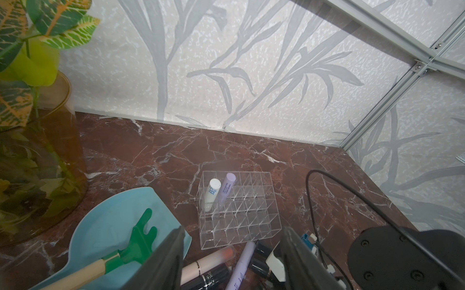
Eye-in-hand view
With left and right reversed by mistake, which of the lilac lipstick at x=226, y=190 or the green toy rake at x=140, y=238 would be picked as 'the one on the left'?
the lilac lipstick
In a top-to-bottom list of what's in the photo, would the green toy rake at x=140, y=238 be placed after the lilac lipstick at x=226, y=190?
yes
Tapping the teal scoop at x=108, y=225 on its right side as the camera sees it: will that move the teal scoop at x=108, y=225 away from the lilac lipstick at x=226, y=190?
yes
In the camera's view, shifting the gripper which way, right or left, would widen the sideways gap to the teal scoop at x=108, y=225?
right
